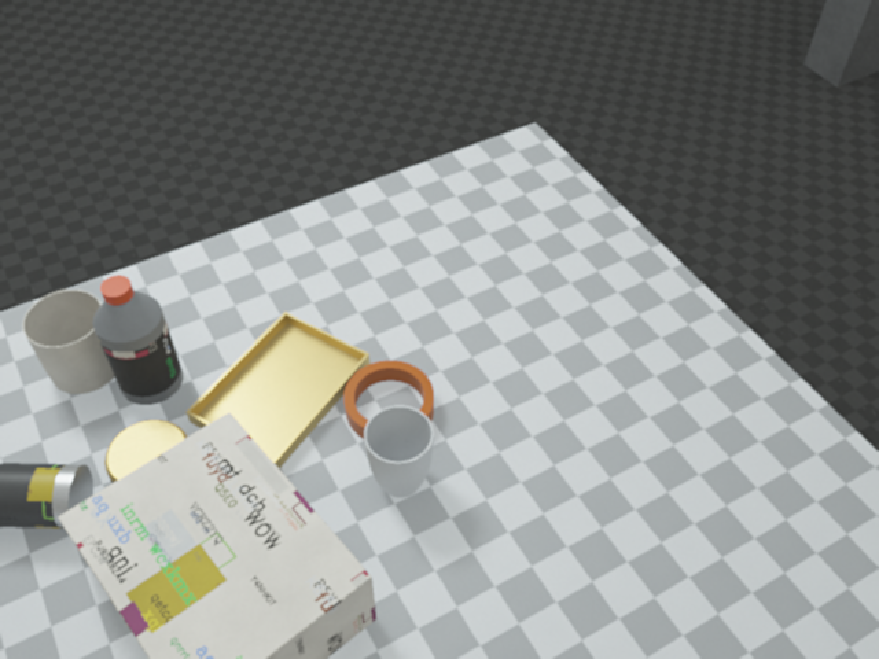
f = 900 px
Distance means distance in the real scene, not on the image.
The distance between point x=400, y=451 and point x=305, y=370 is 0.16 metres.
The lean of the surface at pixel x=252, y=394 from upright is 90°.
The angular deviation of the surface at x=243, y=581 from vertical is 90°.
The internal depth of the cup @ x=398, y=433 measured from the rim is 0.08 metres.
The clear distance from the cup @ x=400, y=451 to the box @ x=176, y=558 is 0.08 metres.
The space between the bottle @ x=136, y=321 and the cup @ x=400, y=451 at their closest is 0.24 metres.
